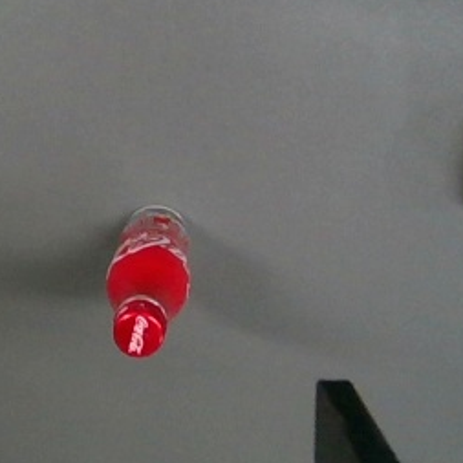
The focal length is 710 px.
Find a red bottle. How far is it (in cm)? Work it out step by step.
Pixel: (149, 280)
Endpoints: (107, 282), (189, 282)
Span in the image = 189 − 107 = 82 px
Actual span ≈ 5.1 cm
Depth = focal length × actual span ÷ span in the image = 710 × 5.1 ÷ 82 = 44.2 cm
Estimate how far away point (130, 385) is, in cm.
57.5
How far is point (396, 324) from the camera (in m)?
0.553
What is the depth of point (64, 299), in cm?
56.8
